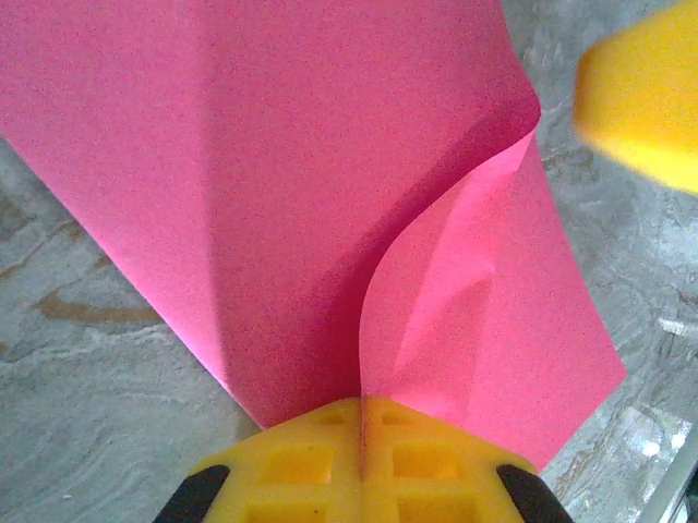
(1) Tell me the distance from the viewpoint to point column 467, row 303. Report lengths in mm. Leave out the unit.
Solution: 107
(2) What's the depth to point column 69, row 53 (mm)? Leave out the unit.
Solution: 55
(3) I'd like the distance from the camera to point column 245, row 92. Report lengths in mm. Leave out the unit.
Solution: 68
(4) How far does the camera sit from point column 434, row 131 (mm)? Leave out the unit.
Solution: 91
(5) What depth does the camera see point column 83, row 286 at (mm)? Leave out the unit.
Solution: 61
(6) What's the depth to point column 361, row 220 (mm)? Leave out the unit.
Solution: 85
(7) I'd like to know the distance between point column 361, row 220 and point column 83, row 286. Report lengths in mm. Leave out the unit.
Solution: 48
